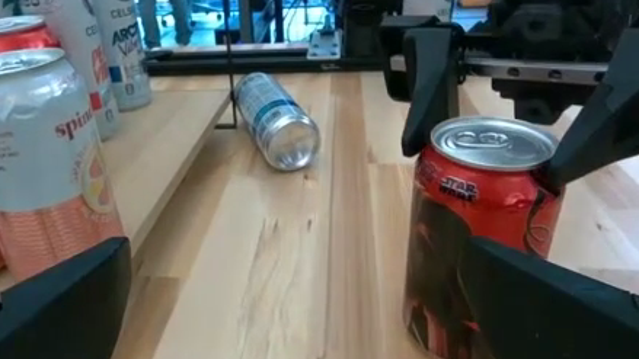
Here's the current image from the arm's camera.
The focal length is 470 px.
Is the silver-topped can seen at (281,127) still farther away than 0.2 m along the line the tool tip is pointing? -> yes
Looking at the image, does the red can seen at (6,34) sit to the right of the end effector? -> no
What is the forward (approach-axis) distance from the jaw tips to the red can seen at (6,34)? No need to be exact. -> Around 21 cm forward.
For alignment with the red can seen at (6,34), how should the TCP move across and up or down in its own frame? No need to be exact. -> Go 17 cm left and 4 cm up.
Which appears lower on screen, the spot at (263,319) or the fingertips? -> The spot at (263,319) is lower in the picture.
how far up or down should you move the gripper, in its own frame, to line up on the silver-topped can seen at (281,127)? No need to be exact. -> Shift 5 cm down.
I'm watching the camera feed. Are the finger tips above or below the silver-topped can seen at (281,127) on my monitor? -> In the camera image, the finger tips are below the silver-topped can seen at (281,127).
